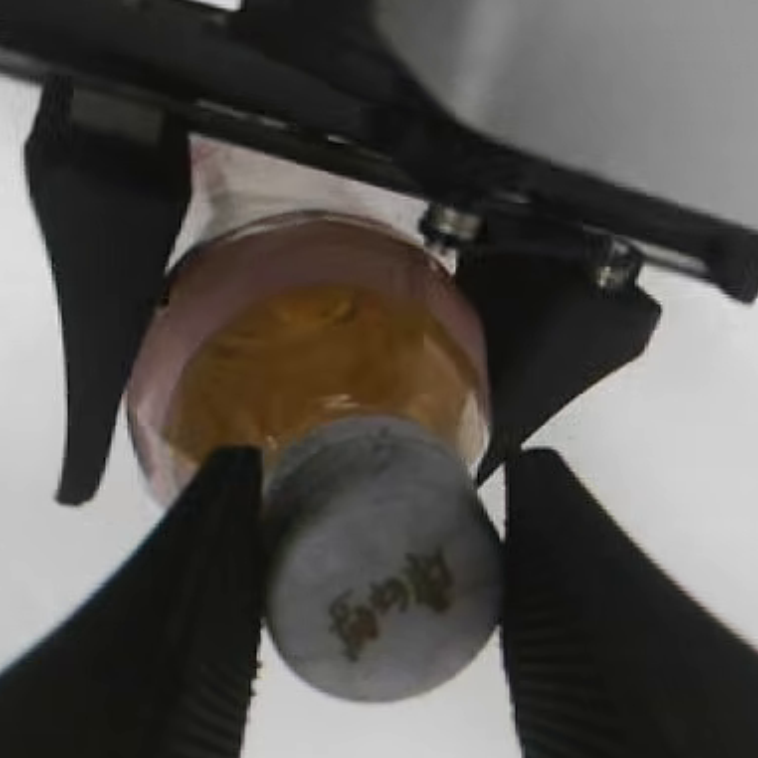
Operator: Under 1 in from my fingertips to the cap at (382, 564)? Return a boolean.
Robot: True
